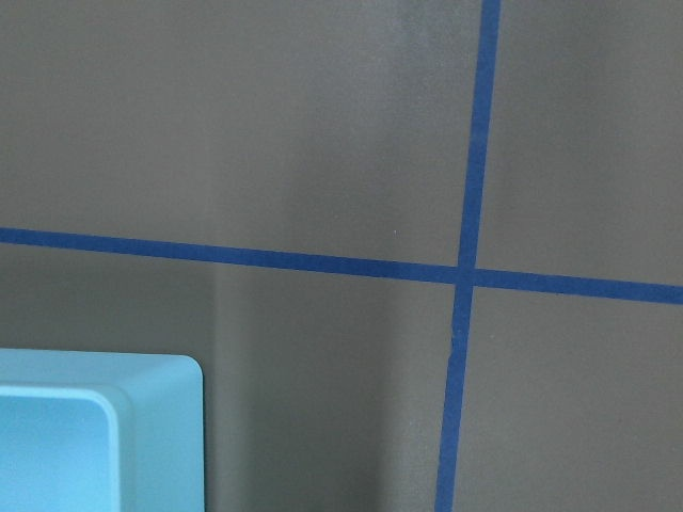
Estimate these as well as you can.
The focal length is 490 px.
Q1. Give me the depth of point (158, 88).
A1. Approx. 301mm

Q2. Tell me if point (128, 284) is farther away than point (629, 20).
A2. Yes

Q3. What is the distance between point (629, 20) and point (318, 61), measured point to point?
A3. Approx. 171mm

